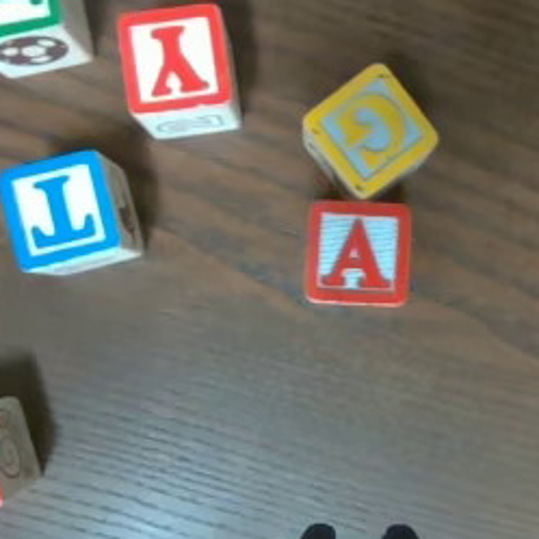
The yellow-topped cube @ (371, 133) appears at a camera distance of 8 in.
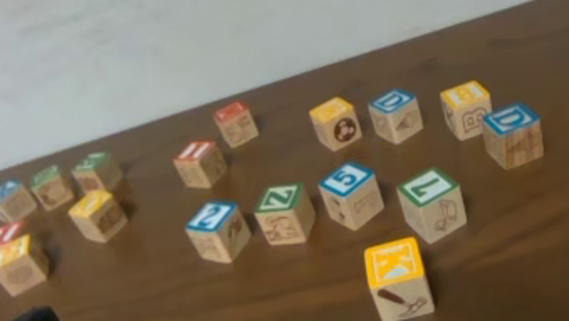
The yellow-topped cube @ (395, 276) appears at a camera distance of 11 in.
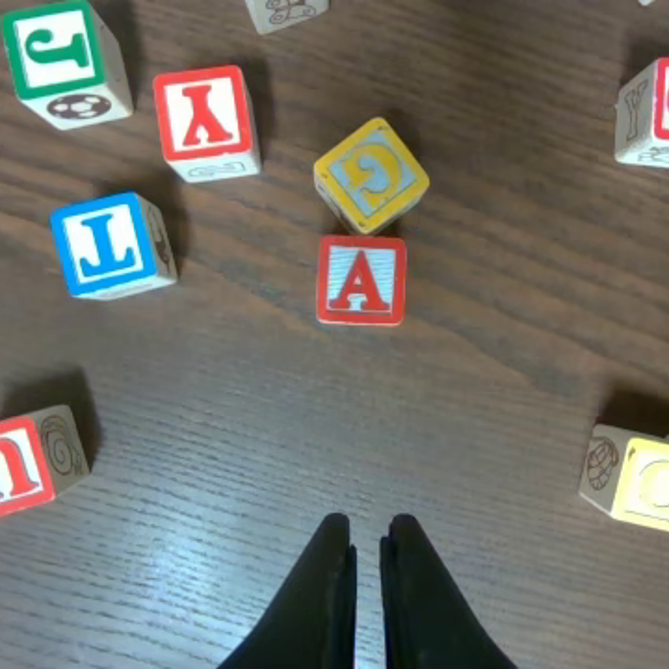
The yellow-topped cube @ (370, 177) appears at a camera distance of 8 in.
